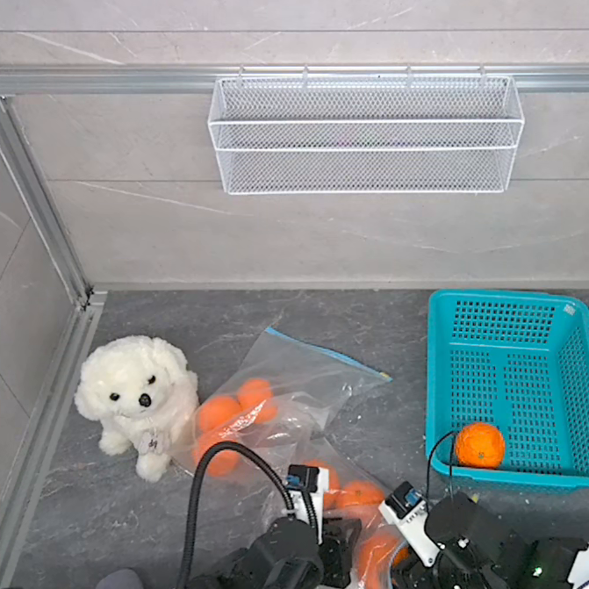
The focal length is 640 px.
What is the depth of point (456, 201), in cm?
111.8
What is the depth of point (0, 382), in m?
1.019
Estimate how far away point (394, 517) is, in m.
0.760
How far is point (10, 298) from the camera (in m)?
1.031
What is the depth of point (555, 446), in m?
1.006
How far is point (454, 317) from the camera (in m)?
1.106
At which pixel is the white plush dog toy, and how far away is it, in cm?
(143, 391), 86.1 cm
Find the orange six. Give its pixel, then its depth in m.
(251, 392), 1.006 m
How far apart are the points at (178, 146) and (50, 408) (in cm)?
50.3
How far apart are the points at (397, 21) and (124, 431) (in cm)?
69.8
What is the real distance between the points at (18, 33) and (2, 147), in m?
0.179
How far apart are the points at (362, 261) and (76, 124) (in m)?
0.535
